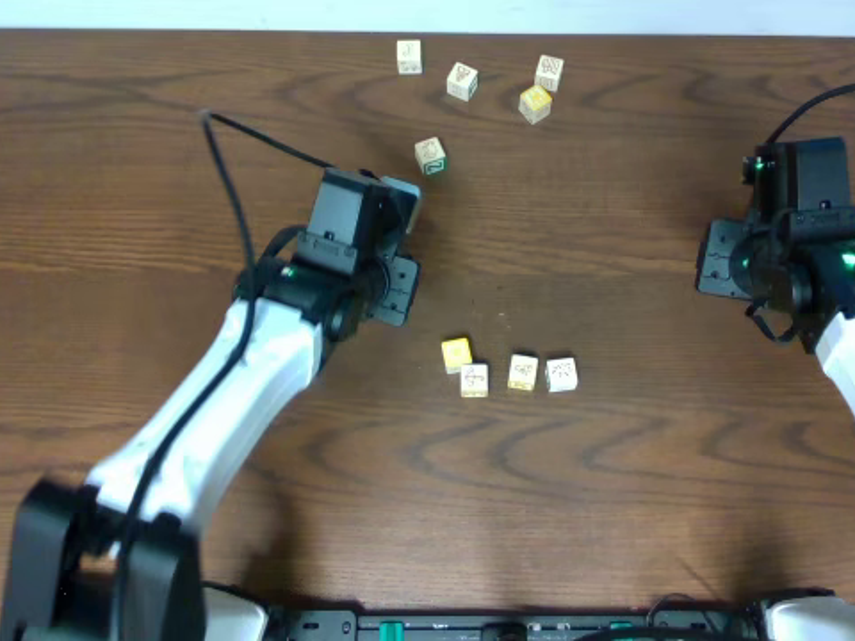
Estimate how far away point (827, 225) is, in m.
0.573
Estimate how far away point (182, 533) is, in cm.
42.0
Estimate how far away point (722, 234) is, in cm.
69.8
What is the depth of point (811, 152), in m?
0.566
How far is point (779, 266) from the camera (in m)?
0.550
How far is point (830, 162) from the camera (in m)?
0.567
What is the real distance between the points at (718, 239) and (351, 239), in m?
0.313
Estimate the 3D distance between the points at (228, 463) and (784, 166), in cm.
43.4
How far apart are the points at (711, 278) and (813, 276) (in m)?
0.176
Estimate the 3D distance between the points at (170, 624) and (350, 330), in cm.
26.0
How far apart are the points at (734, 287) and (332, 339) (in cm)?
34.9
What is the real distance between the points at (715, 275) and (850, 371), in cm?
21.0
